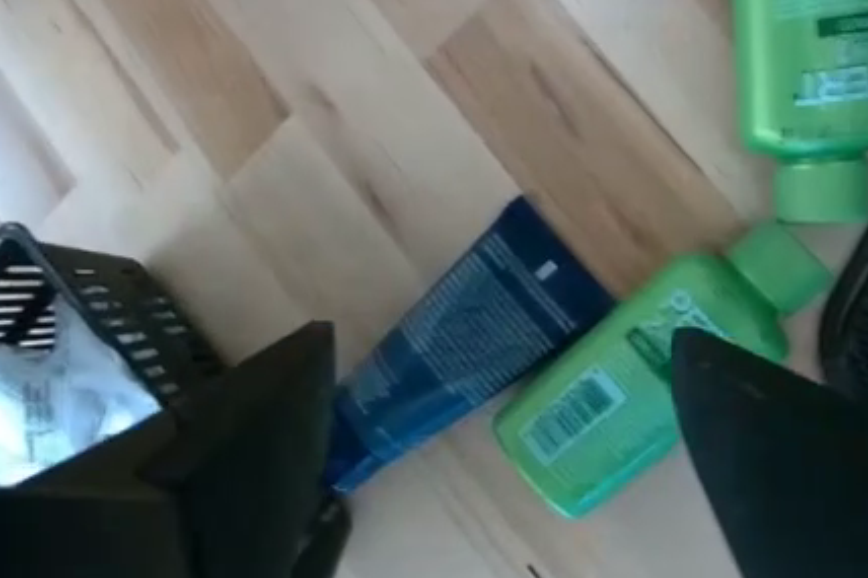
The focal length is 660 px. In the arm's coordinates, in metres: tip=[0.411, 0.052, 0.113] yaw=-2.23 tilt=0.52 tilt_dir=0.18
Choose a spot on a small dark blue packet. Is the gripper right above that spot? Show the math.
Small dark blue packet: pixel (518, 299)
Spot straight below the gripper: (599, 318)
Error right in the picture ≈ -0.027 m
Error up in the picture ≈ 0.003 m
Picture right, in the arm's axes = (cos(yaw), sin(yaw)) = (cos(-2.23), sin(-2.23)) = (-0.612, -0.790)
Picture up, in the arm's axes = (-sin(yaw), cos(yaw)) = (0.790, -0.612)
Move = error right · picture right + error up · picture up = -0.027 · (-0.612, -0.790) + 0.003 · (0.790, -0.612) = (0.019, 0.019) m
New position = tip + move = (0.411, 0.052) + (0.019, 0.019) = (0.430, 0.071) m
Distance to move = √(0.019² + 0.019²) = 0.027 m
Lined up (within 0.02 m)? 0.027 ≥ 0.02, so no
